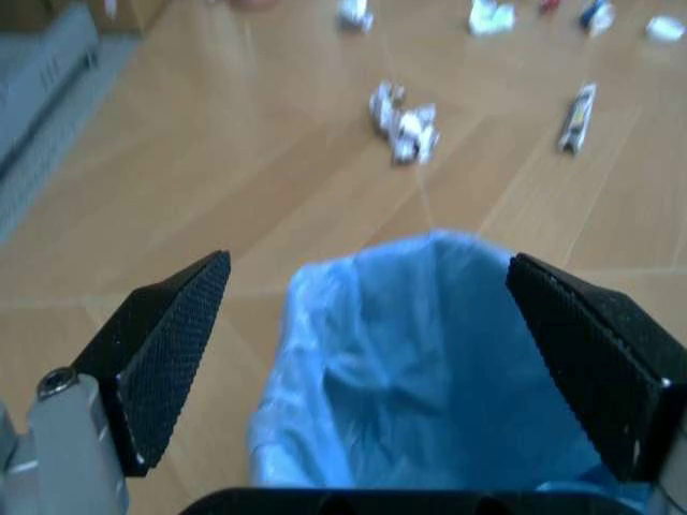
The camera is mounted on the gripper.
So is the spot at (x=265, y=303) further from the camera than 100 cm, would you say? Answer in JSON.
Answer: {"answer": false}
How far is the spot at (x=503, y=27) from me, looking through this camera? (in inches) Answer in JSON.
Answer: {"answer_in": 51.1}
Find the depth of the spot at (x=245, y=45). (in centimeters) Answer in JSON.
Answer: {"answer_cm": 127.5}
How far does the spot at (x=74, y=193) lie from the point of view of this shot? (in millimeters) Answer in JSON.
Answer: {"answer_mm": 800}
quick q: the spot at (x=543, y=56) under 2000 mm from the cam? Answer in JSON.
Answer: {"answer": true}
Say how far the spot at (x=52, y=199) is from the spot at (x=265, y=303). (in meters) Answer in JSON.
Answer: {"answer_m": 0.591}
